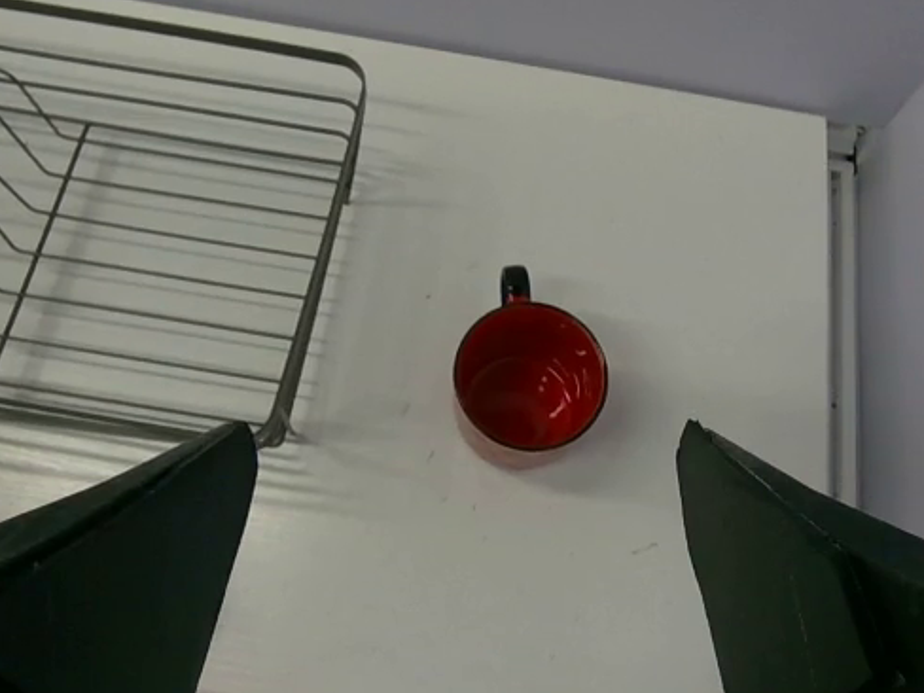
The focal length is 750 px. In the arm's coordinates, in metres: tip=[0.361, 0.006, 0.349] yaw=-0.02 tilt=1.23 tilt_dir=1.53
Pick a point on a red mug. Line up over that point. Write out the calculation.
Red mug: at (529, 377)
Where the gripper would land: (459, 564)
Offset right in the picture: about 0.045 m
Offset up in the picture: about 0.121 m
Picture right, in the arm's axes = (cos(yaw), sin(yaw)) = (cos(-0.02), sin(-0.02)) = (1.000, -0.020)
Picture up, in the arm's axes = (-sin(yaw), cos(yaw)) = (0.020, 1.000)
Move = offset right * picture right + offset up * picture up = 0.045 * (1.000, -0.020) + 0.121 * (0.020, 1.000) = (0.047, 0.120) m
Target = tip + move = (0.361, 0.006) + (0.047, 0.120) = (0.408, 0.126) m
Distance to move = sqrt(0.047^2 + 0.120^2) = 0.129 m
Already lined up (within 0.02 m)? 0.129 >= 0.02, so no
